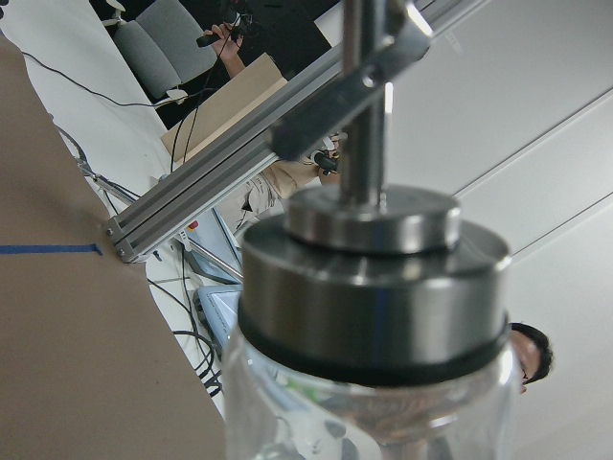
Q: depth from camera for point 8,382
Report lengths in feet. Just the number.
A: 1.2
Q: depth from camera for point 305,31
Report lengths in feet. Just the number.
A: 3.9
Q: depth from camera for point 572,136
Report lengths in feet. Just the number.
A: 7.3
Q: depth from camera for point 578,100
Report lengths in feet. Just the number.
A: 7.2
